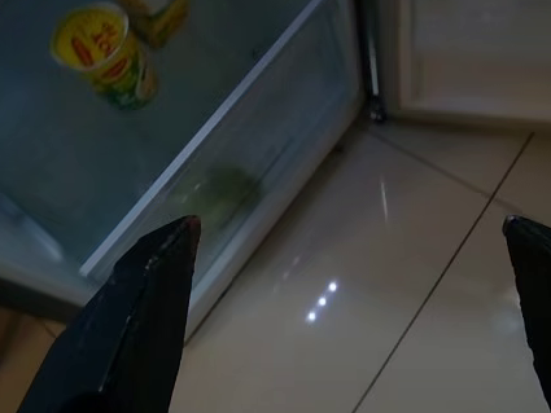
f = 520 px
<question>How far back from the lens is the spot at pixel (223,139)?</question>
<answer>49.5 cm</answer>
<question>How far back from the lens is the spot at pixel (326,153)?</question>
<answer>69.3 cm</answer>
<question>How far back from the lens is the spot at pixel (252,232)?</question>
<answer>64.9 cm</answer>
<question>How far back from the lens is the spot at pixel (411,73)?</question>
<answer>57.4 cm</answer>
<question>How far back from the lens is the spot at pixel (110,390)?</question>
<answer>6.6 cm</answer>
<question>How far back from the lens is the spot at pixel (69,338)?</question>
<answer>7.3 cm</answer>
